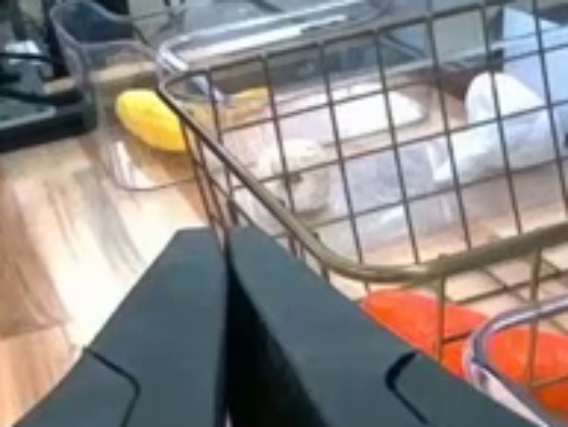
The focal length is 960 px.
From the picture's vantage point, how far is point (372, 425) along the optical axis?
6.7cm

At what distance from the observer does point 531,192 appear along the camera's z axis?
22.46 inches

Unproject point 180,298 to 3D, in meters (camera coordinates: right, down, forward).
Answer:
(-0.009, 0.008, 0.086)

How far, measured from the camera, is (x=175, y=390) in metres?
0.07

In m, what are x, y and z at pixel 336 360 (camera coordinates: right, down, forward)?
(0.004, 0.011, 0.076)

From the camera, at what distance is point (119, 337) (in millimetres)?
78

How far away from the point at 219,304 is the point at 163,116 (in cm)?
61.7

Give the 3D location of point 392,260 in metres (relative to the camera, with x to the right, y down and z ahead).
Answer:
(0.054, 0.023, 0.517)

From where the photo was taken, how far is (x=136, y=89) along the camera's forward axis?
2.406 feet

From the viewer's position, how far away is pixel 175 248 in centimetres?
10.0

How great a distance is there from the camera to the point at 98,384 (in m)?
0.07

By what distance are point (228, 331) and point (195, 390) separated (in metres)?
0.01

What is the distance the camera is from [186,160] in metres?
0.68

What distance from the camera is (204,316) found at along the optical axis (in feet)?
0.27

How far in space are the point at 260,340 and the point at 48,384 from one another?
0.38 m
